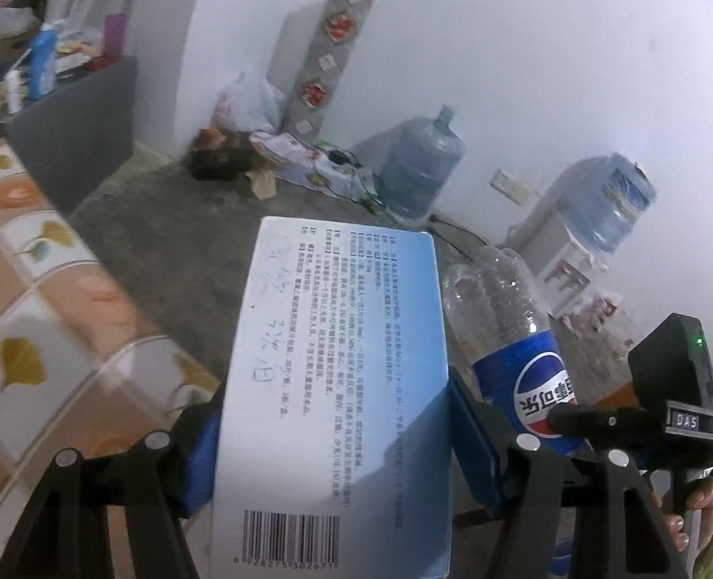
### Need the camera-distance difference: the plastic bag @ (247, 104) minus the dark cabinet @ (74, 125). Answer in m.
I'd say 0.543 meters.

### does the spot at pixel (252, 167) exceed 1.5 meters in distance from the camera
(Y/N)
N

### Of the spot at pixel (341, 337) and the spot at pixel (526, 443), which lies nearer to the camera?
The spot at pixel (526, 443), it seems.

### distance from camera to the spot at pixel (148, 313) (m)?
I'd say 0.673 meters.

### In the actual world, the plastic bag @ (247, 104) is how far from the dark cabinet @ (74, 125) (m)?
Around 0.694 meters, point to point.

